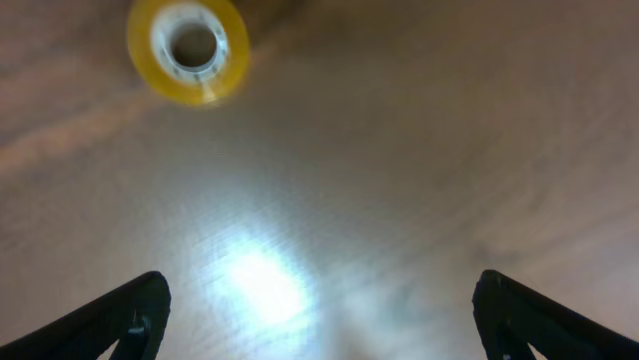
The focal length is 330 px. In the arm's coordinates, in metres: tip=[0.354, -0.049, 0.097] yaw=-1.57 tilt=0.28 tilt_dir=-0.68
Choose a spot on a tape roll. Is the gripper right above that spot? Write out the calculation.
Tape roll: at (190, 45)
Spot straight below the gripper: (285, 198)
Gap right in the picture ≈ -0.049 m
Gap up in the picture ≈ 0.087 m
Picture right, in the arm's axes = (cos(yaw), sin(yaw)) = (cos(-1.57), sin(-1.57)) = (0.001, -1.000)
Picture up, in the arm's axes = (-sin(yaw), cos(yaw)) = (1.000, 0.001)
Move = gap right · picture right + gap up · picture up = -0.049 · (0.001, -1.000) + 0.087 · (1.000, 0.001) = (0.087, 0.049) m
New position = tip + move = (0.354, -0.049) + (0.087, 0.049) = (0.441, 0.000) m
Distance to move = √(0.087² + 0.049²) = 0.100 m
Lined up (within 0.02 m)? 0.100 ≥ 0.02, so no
